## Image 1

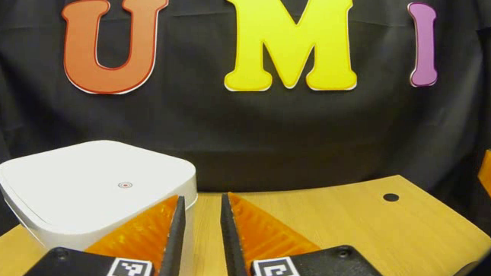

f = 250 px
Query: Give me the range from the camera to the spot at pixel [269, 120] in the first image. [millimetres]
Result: 538
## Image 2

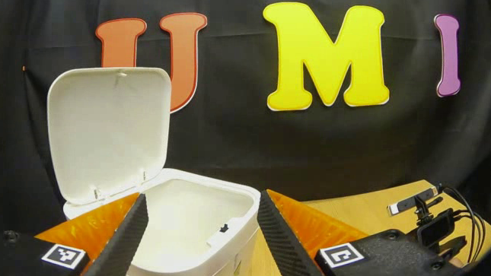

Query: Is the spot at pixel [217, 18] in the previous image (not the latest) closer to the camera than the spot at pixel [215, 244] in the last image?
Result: No.
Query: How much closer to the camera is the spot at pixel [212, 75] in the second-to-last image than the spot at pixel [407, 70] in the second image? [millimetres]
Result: 88
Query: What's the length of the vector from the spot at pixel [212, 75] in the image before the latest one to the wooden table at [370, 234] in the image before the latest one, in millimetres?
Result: 551
